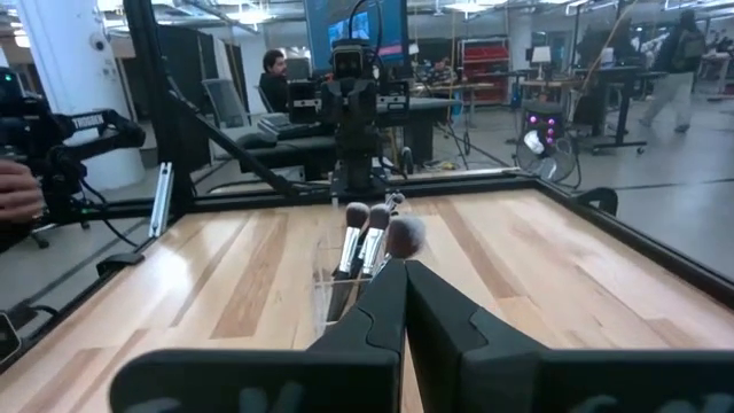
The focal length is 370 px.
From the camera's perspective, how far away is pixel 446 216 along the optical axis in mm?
652

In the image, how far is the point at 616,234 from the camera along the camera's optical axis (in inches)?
20.90

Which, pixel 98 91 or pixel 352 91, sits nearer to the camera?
pixel 352 91

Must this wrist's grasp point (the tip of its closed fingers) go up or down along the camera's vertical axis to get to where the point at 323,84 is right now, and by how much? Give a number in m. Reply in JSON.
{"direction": "up", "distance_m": 0.198}

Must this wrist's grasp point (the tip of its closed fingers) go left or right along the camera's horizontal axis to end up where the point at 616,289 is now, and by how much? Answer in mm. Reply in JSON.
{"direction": "right", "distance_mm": 268}

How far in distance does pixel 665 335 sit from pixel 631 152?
15.373 feet

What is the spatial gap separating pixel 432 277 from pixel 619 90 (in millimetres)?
5129

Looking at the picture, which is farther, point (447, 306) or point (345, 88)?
point (345, 88)

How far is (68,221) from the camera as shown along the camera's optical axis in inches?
28.67

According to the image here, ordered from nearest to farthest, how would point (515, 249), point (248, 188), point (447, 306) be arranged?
point (447, 306)
point (515, 249)
point (248, 188)

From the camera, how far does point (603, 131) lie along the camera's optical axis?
168.53 inches

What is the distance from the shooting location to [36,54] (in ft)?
10.690

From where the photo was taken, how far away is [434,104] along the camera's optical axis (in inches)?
47.12

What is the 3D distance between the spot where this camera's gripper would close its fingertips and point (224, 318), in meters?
0.356

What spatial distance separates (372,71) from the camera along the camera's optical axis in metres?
0.612

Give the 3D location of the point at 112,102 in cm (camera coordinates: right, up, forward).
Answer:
(-249.9, 103.2, 361.0)

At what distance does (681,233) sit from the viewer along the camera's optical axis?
233.2 centimetres

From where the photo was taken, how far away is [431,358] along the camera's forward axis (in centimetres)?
7.6

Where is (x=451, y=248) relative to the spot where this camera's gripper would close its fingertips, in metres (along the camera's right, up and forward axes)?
(0.107, -0.039, 0.423)

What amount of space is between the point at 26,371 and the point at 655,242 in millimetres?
708

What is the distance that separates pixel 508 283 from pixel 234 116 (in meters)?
3.312

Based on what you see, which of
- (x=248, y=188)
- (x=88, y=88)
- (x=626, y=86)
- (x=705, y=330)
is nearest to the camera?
(x=705, y=330)

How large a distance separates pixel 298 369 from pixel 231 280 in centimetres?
48.5

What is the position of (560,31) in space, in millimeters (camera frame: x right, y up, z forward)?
(2131, 1965, 4113)

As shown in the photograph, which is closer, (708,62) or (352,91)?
(352,91)

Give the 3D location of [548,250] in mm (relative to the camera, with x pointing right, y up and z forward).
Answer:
(246, -58, 508)

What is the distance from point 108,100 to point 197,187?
11.852ft
